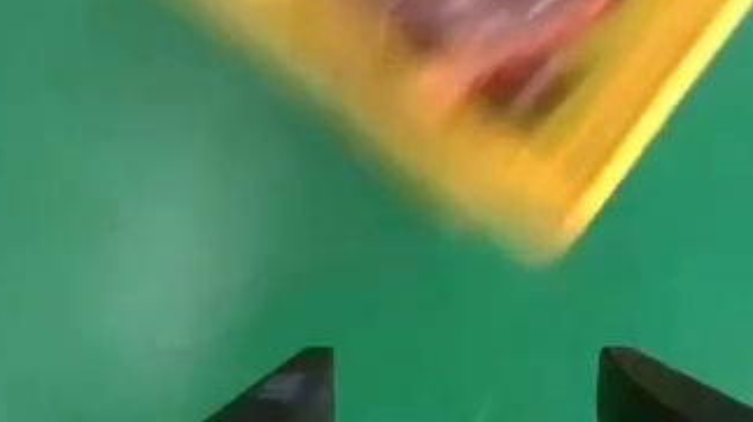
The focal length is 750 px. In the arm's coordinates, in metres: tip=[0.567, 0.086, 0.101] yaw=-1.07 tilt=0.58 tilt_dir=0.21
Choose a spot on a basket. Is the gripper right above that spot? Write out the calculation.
Basket: pixel (523, 178)
Where the gripper would land: (386, 396)
Gap right in the picture ≈ 0.025 m
Gap up in the picture ≈ 0.050 m
Picture right, in the arm's axes = (cos(yaw), sin(yaw)) = (cos(-1.07), sin(-1.07)) = (0.480, -0.877)
Picture up, in the arm's axes = (-sin(yaw), cos(yaw)) = (0.877, 0.480)
Move = gap right × picture right + gap up × picture up = 0.025 × (0.480, -0.877) + 0.050 × (0.877, 0.480) = (0.056, 0.002) m
New position = tip + move = (0.567, 0.086) + (0.056, 0.002) = (0.623, 0.088) m
Distance to move = √(0.056² + 0.002²) = 0.056 m
Lined up (within 0.02 m)? 0.056 ≥ 0.02, so no
